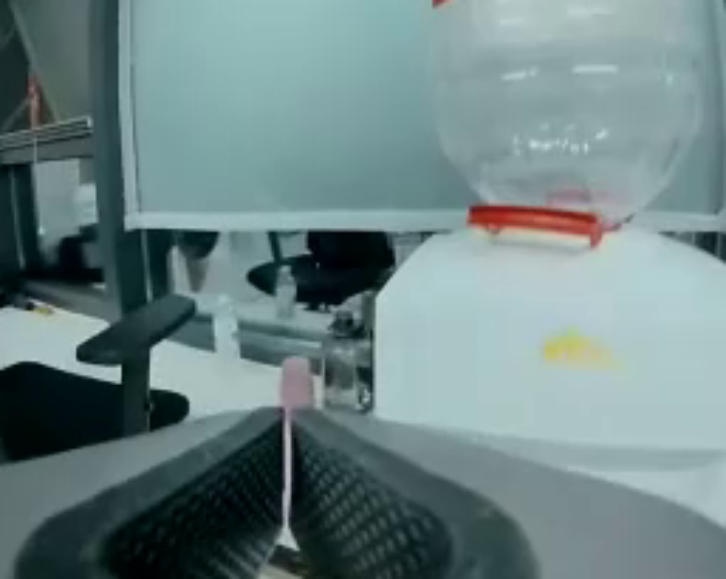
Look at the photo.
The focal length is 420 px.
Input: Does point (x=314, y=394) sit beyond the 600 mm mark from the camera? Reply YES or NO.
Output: YES.
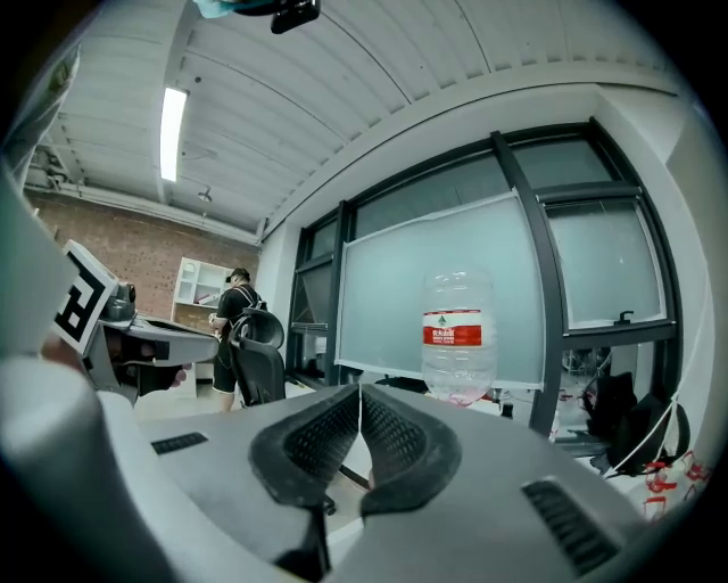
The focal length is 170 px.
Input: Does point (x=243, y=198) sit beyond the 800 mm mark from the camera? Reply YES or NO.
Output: YES.
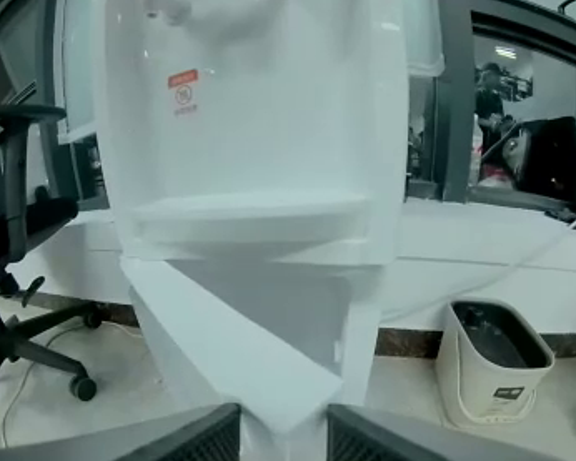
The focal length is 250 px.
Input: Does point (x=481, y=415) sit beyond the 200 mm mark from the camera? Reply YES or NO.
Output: YES.
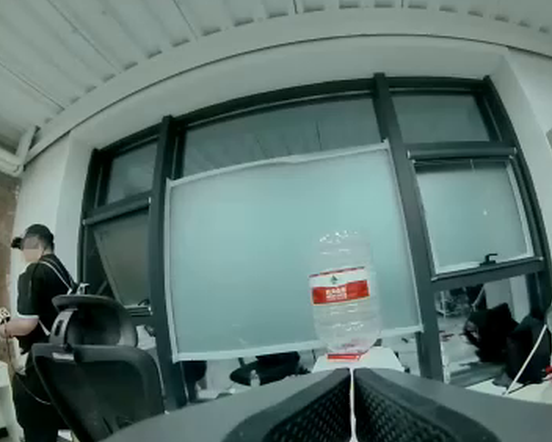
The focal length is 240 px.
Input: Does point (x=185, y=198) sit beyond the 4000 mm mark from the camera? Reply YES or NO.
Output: NO.
